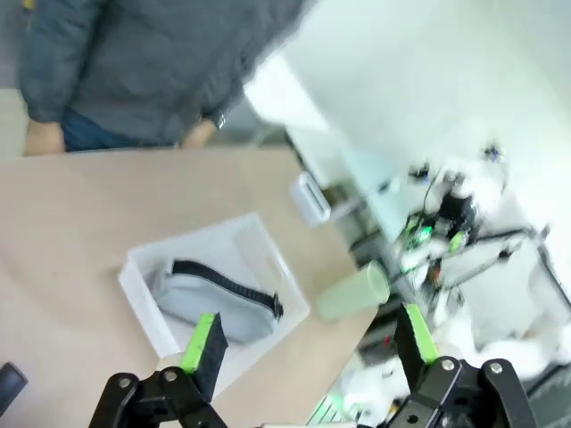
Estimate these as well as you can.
For a robot that picked up the cup, which way would it carry it to reach the grey pouch, left or right in the frame?
Left.

Is the cup too wide to go between the gripper's fingers at their full opening of 5 centimetres? True or false?
True.

The cup is fixed in place. Closer to the camera or farther from it: which way does the grey pouch have to go to reach it?
Farther.

